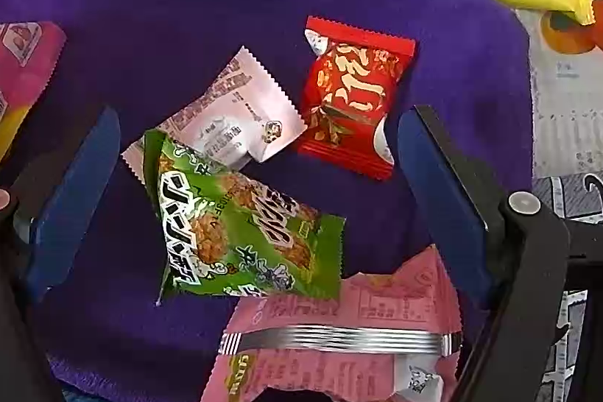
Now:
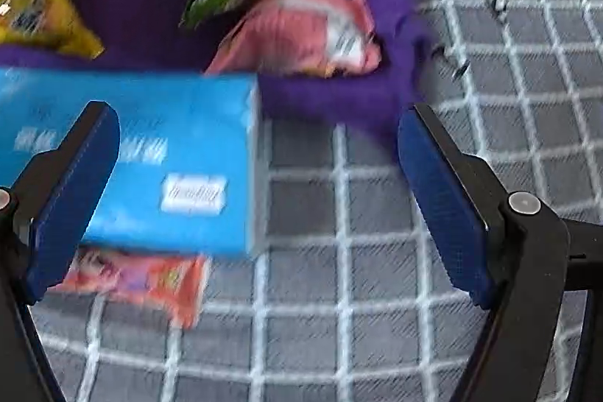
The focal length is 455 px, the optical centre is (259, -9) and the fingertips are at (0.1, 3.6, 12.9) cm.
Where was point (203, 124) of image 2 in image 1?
out of view
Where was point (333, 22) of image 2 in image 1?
[403, 362]
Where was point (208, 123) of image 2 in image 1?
out of view
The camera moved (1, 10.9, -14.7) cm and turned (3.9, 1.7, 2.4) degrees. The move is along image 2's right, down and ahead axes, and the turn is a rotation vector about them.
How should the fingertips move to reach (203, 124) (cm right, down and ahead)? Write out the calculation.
Match in image 1: out of view, so can't triangulate
Depth by eye: about 19.8 cm
Right of the camera: about -2.5 cm
Down from the camera: about 6.0 cm
Offset = (right, down, depth) - fingertips = (-2.5, 6.0, 19.8) - (0.1, 3.6, 12.9) = (-2.6, 2.4, 6.9) cm
Would closing now pinch that exact spot? no
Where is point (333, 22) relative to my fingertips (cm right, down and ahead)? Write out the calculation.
Match in image 1: (403, 362)
Lens distortion: too large to triangulate
Depth by eye: about 24.8 cm
Right of the camera = (x - centre x) * depth / focal length = (333 - 259) * 24.8 / 455 = 4.0 cm
Down from the camera = (y - centre y) * depth / focal length = (22 - (-9)) * 24.8 / 455 = 1.7 cm
Offset = (right, down, depth) - fingertips = (4.0, 1.7, 24.8) - (0.1, 3.6, 12.9) = (3.9, -1.9, 11.9) cm
Would closing now pinch that exact spot? no
